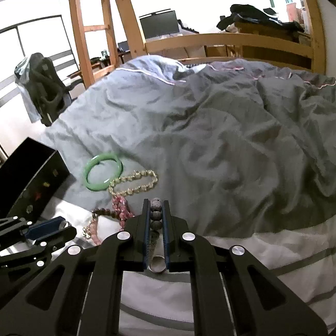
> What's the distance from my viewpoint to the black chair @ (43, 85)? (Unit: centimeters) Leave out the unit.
95.1
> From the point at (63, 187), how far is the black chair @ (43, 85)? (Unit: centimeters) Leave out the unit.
138.1
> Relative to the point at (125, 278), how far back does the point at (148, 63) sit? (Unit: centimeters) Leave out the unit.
38.1
